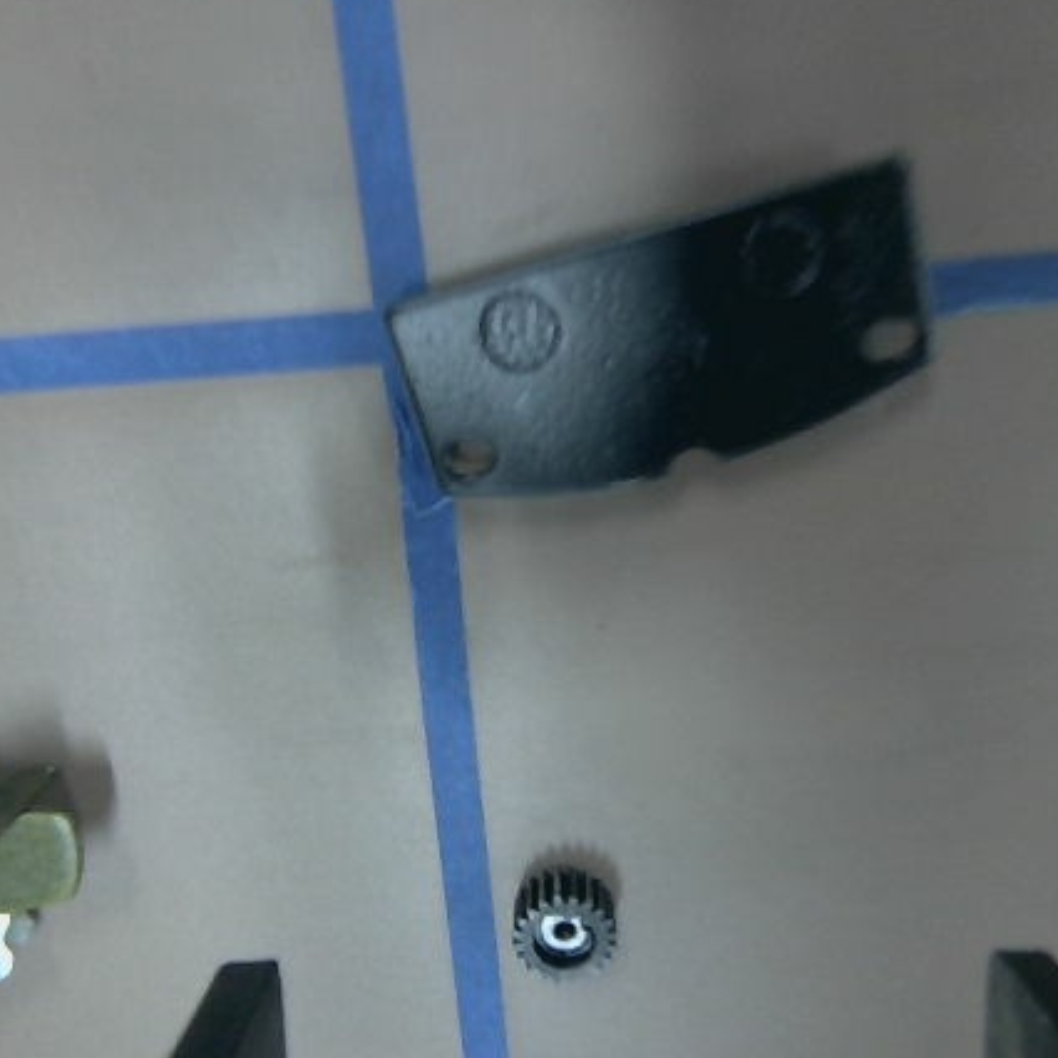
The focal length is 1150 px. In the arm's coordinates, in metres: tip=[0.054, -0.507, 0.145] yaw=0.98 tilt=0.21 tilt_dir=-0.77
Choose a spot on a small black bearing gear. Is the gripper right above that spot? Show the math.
Small black bearing gear: pixel (567, 932)
Spot straight below the gripper: (611, 712)
Offset right in the image: about -0.009 m
Offset up in the image: about -0.053 m
Image right, in the arm's axes = (cos(yaw), sin(yaw)) = (cos(0.98), sin(0.98)) = (0.557, 0.830)
Image up, in the arm's axes = (-sin(yaw), cos(yaw)) = (-0.830, 0.557)
Move = offset right * image right + offset up * image up = -0.009 * (0.557, 0.830) + (-0.053) * (-0.830, 0.557) = (0.039, -0.037) m
Target = tip + move = (0.054, -0.507) + (0.039, -0.037) = (0.093, -0.544) m
Distance to move = sqrt(0.039^2 + (-0.037)^2) = 0.054 m
Lined up (within 0.02 m)? 0.054 >= 0.02, so no
